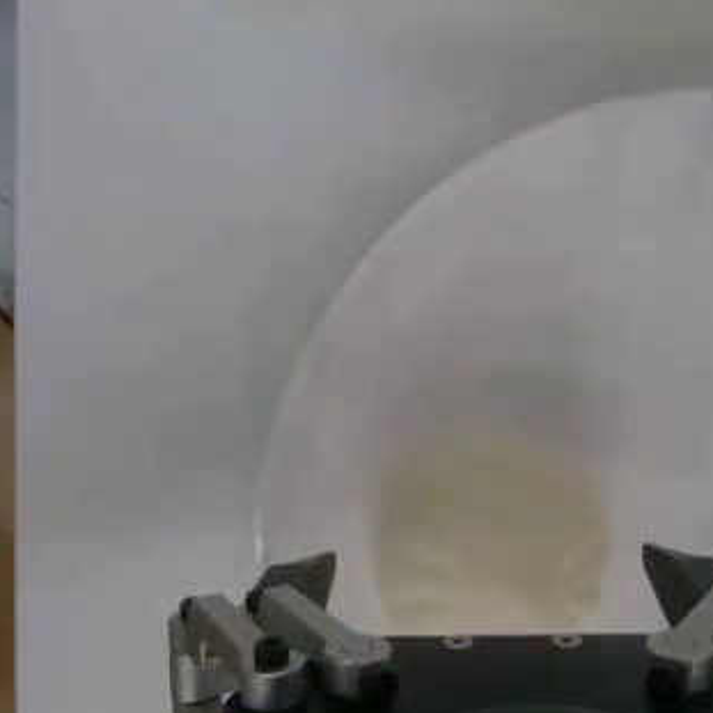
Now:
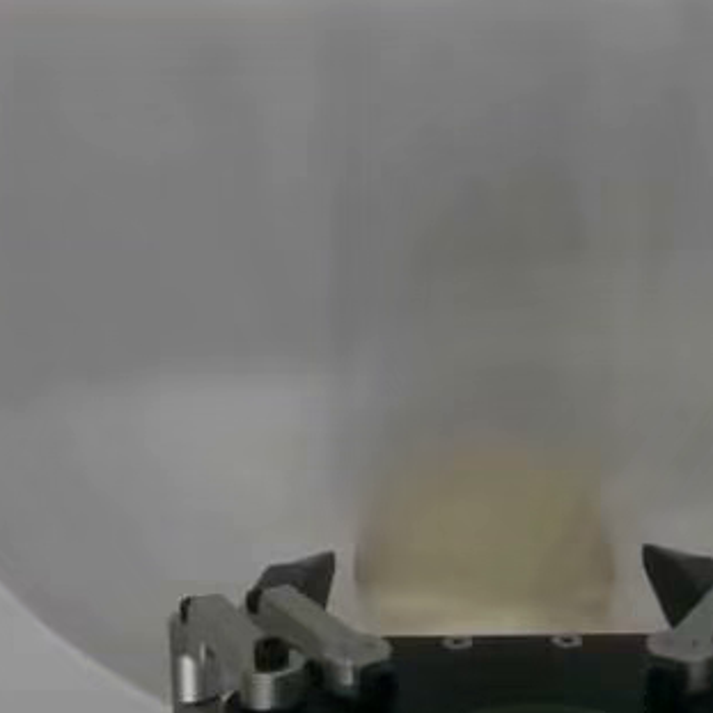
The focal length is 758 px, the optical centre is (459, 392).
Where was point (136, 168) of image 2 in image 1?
[467, 486]
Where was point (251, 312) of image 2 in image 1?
[540, 603]
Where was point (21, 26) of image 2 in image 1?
[402, 379]
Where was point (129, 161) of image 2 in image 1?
[463, 480]
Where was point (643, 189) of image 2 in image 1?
out of view
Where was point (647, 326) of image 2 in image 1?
out of view
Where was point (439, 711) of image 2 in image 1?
on the gripper
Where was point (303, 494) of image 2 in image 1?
out of view
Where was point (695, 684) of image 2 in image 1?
on the gripper
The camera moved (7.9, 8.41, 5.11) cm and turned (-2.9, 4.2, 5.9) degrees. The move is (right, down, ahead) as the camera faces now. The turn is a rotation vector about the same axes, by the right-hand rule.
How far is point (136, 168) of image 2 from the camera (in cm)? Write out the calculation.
Same point in image 1: (467, 486)
Lens distortion: small
With the camera's turn undone = (467, 486) rotated by (2.9, -4.2, -5.9) degrees = (419, 449)
Parallax in x = 419 - 136 = 283 px
Pixels from centre = 419 - 459 = -40 px
Depth = (focal length * move right - pixels from centre * move ahead) / parallax = (758 * 7.9 - (-40) * 5.11) / 283 = (5988.2 - (-204.4)) / 283 = 6192.6 / 283 = 21.9 cm
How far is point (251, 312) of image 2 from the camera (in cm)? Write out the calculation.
Same point in image 1: (540, 603)
Lens distortion: small
With the camera's turn undone = (540, 603) rotated by (2.9, -4.2, -5.9) degrees = (502, 555)
Parallax in x = 502 - 251 = 251 px
Pixels from centre = 502 - 459 = 43 px
Depth = (focal length * move right - pixels from centre * move ahead) / parallax = (758 * 7.9 - 43 * 5.11) / 251 = (5988.2 - 219.73) / 251 = 5768.47 / 251 = 23.0 cm
